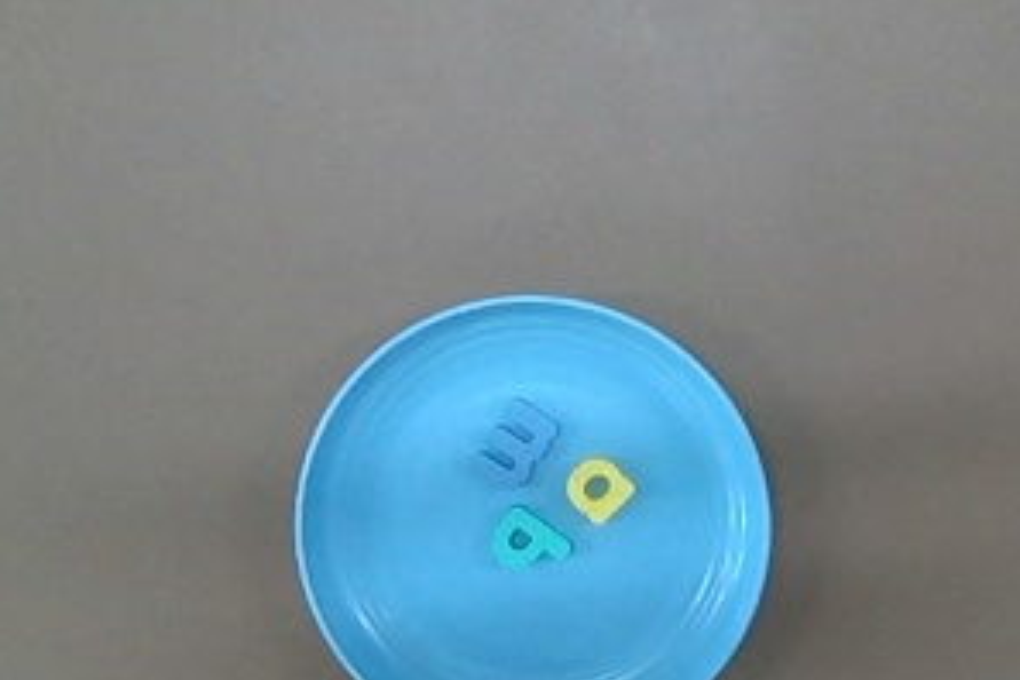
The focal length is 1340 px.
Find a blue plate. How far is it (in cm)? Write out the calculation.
Pixel: (530, 492)
Edges: (297, 527), (771, 527)
Apparent size = 771 - 297 = 474 px
Physical size ≈ 19.7 cm
Depth = focal length · physical size / apparent size = 1340 · 19.7 / 474 = 55.7 cm
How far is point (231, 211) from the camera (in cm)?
56.0
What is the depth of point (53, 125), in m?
0.555
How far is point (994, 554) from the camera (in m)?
0.578
